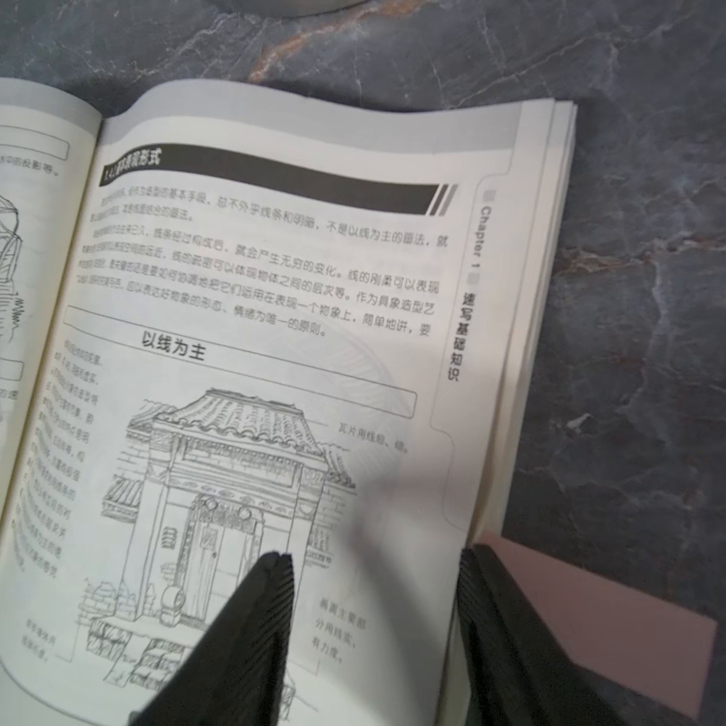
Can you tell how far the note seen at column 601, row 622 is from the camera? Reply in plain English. The note seen at column 601, row 622 sits 4.1 inches from the camera.
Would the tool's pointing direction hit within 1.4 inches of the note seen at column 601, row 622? No.
